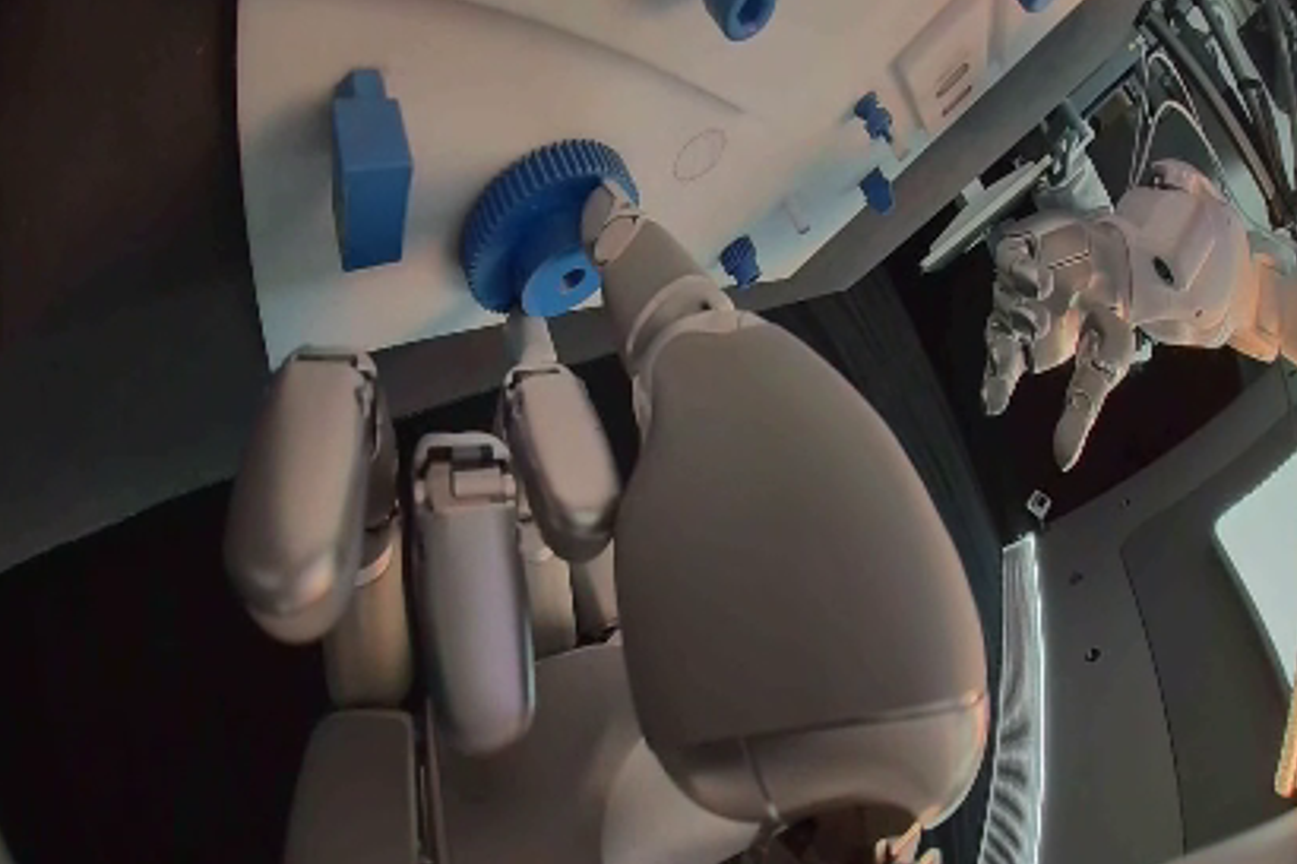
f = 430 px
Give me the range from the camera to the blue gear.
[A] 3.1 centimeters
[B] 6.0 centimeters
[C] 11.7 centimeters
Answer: C
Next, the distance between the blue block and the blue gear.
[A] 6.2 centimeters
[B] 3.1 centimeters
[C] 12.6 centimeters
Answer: A
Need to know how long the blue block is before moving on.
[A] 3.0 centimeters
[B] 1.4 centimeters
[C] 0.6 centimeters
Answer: A
